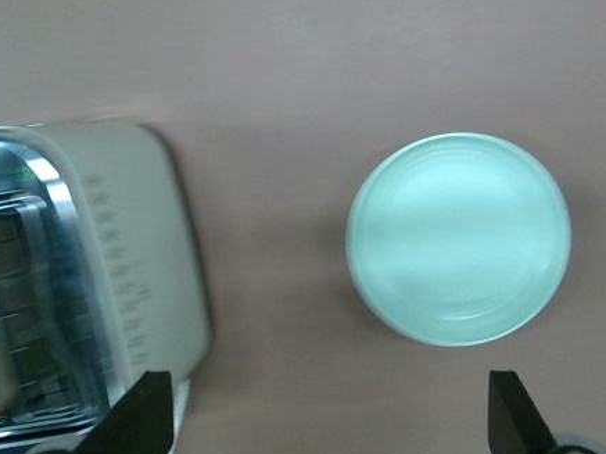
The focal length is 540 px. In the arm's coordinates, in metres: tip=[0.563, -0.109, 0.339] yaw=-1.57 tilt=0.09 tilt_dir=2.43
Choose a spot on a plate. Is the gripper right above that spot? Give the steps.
Plate: pixel (459, 228)
Spot straight below the gripper: (377, 189)
Offset right in the picture ≈ 0.077 m
Offset up in the picture ≈ -0.039 m
Picture right, in the arm's axes = (cos(yaw), sin(yaw)) = (cos(-1.57), sin(-1.57)) = (0.001, -1.000)
Picture up, in the arm's axes = (-sin(yaw), cos(yaw)) = (1.000, 0.001)
Move = offset right * picture right + offset up * picture up = 0.077 * (0.001, -1.000) + (-0.039) * (1.000, 0.001) = (-0.039, -0.077) m
New position = tip + move = (0.563, -0.109) + (-0.039, -0.077) = (0.524, -0.186) m
Length of the move = sqrt((-0.039)^2 + (-0.077)^2) = 0.086 m
Lined up (within 0.02 m)? 0.086 >= 0.02, so no
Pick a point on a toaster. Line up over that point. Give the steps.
Toaster: pixel (58, 222)
Spot straight below the gripper: (377, 189)
Offset right in the picture ≈ -0.194 m
Offset up in the picture ≈ 0.010 m (as if seen from straight overhead; perspective puts the point's pixel below the landing spot)
Picture right, in the arm's axes = (cos(yaw), sin(yaw)) = (cos(-1.57), sin(-1.57)) = (0.001, -1.000)
Picture up, in the arm's axes = (-sin(yaw), cos(yaw)) = (1.000, 0.001)
Move = offset right * picture right + offset up * picture up = -0.194 * (0.001, -1.000) + 0.010 * (1.000, 0.001) = (0.010, 0.194) m
New position = tip + move = (0.563, -0.109) + (0.010, 0.194) = (0.573, 0.085) m
Length of the move = sqrt(0.010^2 + 0.194^2) = 0.194 m
Already lined up (within 0.02 m)? 0.194 >= 0.02, so no
